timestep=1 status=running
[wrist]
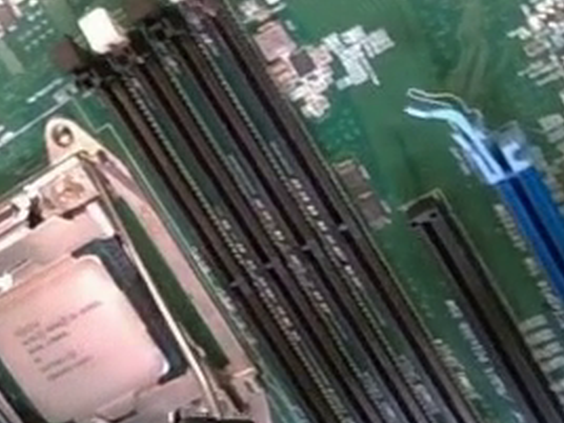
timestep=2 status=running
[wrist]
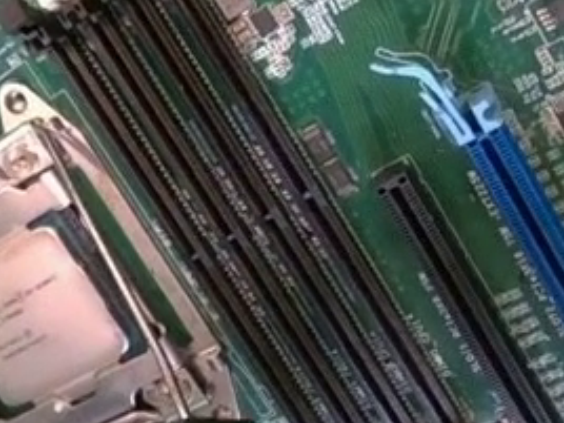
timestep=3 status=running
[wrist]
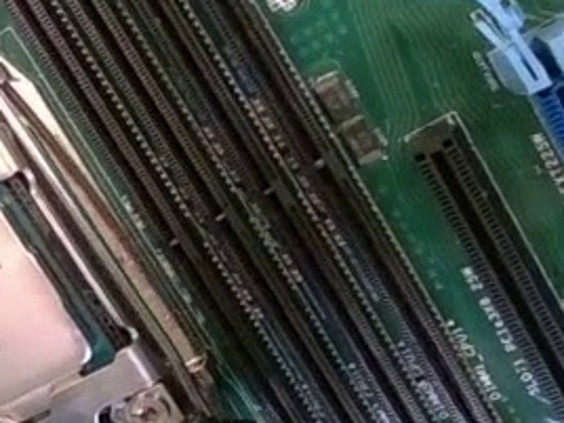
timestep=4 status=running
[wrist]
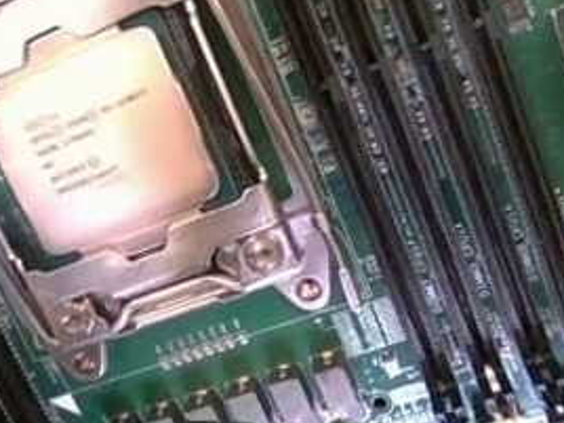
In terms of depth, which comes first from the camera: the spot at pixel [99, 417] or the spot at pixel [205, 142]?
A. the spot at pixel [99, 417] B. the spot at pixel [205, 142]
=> B
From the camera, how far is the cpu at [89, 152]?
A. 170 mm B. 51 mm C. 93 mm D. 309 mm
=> A
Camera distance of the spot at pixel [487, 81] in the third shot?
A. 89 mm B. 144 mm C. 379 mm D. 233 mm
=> B
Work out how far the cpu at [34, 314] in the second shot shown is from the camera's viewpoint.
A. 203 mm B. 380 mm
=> A
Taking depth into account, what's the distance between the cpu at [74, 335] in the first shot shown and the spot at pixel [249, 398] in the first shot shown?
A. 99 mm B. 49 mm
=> B
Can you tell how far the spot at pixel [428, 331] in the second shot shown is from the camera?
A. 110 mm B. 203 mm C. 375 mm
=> B
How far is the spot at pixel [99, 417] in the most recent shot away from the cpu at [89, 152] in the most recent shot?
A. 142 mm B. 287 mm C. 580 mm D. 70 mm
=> D
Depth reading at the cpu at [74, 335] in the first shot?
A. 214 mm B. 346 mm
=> A
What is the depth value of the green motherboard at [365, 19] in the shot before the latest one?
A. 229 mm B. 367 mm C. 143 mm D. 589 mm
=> C
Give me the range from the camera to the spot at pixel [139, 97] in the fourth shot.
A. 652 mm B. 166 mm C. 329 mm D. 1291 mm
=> B
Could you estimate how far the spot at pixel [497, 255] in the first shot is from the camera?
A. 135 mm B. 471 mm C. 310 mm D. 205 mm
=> D
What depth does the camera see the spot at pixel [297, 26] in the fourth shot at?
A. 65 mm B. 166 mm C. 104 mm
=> B
